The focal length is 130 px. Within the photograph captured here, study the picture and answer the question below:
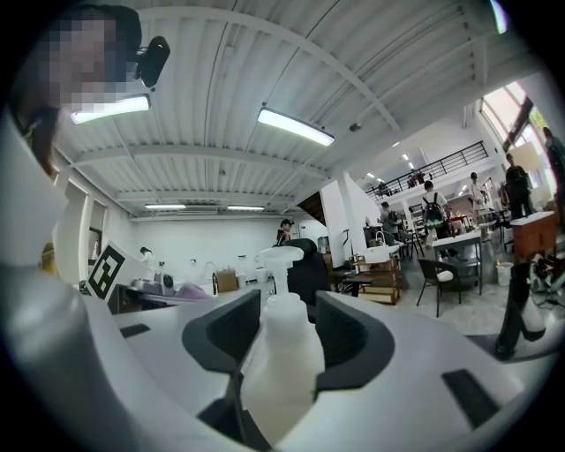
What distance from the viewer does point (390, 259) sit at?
1.681m

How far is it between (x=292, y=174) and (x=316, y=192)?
4.375ft

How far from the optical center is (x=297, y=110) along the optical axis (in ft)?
5.203

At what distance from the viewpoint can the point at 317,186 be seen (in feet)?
12.037

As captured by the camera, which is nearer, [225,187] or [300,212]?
[225,187]

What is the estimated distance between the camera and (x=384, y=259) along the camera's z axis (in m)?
1.680

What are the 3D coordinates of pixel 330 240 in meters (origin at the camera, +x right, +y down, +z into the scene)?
(1.238, 0.380, 3.543)

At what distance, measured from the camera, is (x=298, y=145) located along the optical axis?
2347mm

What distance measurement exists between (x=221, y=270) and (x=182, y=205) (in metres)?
2.431

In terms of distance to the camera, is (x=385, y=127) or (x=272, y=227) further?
(x=272, y=227)

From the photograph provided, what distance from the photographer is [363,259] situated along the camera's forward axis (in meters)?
2.232

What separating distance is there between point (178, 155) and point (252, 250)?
168.47 inches

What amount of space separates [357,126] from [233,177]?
280.2 centimetres

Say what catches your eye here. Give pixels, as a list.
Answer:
- dispenser (282, 363)

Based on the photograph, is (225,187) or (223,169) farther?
(225,187)

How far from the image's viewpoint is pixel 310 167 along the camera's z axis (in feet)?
9.999

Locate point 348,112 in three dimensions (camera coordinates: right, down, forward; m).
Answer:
(0.992, -1.810, 1.609)

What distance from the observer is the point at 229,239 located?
16.557ft
